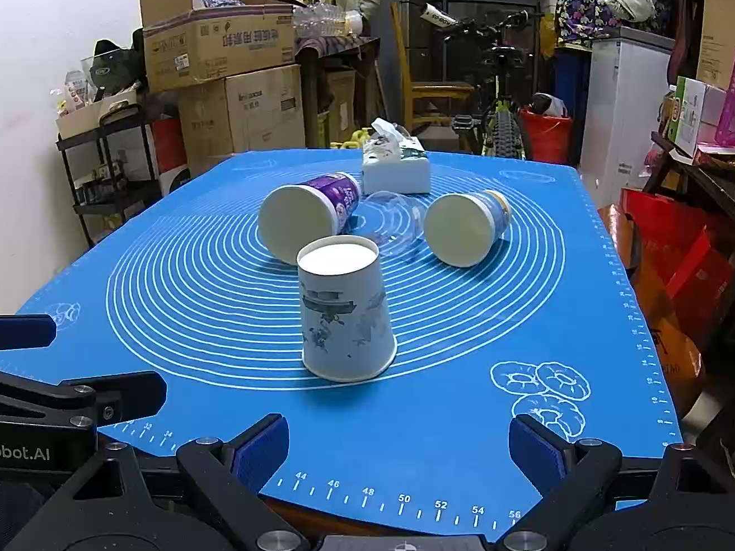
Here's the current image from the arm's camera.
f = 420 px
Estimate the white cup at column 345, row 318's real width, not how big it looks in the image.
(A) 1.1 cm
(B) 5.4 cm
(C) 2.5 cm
B
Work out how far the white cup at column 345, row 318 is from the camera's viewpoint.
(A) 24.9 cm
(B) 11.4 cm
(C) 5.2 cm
A
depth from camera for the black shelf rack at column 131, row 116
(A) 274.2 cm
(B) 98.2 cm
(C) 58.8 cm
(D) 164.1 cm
B
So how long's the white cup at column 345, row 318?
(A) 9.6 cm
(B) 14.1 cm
A
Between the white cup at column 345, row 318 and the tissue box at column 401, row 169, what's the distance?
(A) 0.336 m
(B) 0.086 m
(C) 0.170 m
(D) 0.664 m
A
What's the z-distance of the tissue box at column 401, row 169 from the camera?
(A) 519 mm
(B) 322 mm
A
